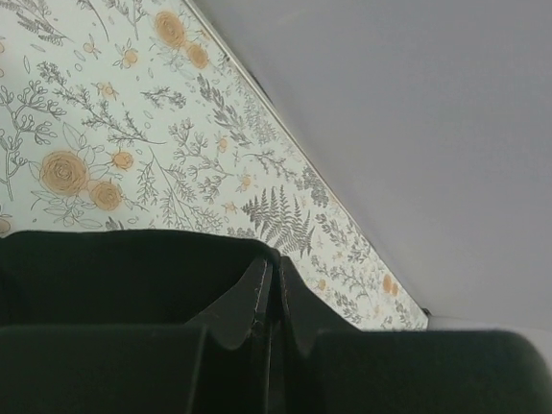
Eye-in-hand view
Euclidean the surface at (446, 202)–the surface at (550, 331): 0.477 m.
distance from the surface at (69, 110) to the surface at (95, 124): 0.024 m.
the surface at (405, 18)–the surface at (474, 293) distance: 0.627 m.
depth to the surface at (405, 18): 0.395 m.
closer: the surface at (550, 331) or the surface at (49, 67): The surface at (49, 67).
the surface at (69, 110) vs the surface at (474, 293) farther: The surface at (474, 293).
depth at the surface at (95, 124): 0.351 m.
